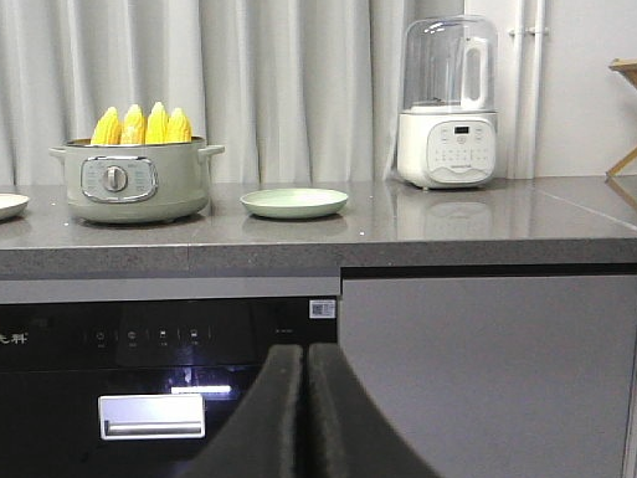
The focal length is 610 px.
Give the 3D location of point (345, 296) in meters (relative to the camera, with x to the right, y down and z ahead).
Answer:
(0.042, 0.087, 0.938)

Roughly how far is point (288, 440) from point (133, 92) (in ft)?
4.817

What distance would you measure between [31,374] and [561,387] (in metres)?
0.826

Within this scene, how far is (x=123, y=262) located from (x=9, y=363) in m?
0.248

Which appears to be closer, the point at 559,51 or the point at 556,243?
the point at 556,243

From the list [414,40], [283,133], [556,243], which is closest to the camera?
[556,243]

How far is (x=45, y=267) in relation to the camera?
901mm

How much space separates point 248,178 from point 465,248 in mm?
730

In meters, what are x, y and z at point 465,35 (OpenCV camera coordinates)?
(0.311, -0.433, 1.323)

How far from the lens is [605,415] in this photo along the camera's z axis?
1.004 m

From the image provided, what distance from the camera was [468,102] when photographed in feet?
4.412

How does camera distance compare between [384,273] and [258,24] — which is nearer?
[384,273]

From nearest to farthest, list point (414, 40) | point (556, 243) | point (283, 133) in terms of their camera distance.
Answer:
point (556, 243), point (414, 40), point (283, 133)

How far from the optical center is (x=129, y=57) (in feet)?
4.658

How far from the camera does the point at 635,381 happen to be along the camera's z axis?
0.988 meters

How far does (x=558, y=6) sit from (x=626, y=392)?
2.989 ft

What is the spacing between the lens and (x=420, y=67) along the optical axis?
1.418 m

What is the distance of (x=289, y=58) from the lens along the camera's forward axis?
1449 mm

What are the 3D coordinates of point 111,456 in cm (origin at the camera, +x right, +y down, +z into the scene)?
(-33.2, 34.9, 99.4)

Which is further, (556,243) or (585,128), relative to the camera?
(585,128)

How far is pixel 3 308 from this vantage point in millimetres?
926

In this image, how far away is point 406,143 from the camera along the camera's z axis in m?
1.380

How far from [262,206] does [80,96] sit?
0.669m
